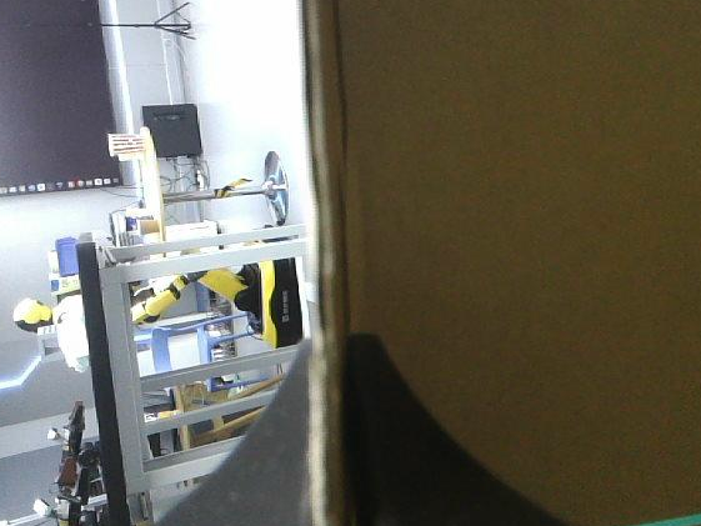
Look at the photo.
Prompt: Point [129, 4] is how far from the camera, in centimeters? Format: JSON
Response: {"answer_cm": 505.7}

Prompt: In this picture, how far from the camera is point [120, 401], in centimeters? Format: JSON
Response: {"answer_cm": 193.0}

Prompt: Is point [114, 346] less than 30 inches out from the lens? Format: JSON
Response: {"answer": false}

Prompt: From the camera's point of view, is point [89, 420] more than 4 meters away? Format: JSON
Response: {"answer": false}

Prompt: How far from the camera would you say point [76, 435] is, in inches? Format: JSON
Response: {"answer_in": 106.3}

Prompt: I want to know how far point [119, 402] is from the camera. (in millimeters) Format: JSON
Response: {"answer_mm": 1930}

